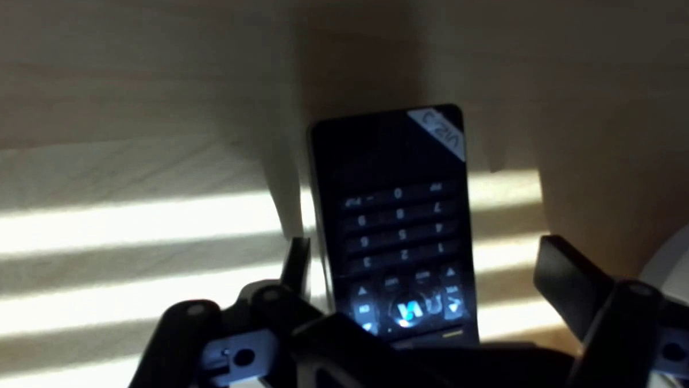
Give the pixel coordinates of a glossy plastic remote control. (x=396, y=225)
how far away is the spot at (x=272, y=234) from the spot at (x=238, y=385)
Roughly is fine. 7 cm
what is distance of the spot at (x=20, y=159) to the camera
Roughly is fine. 15 cm
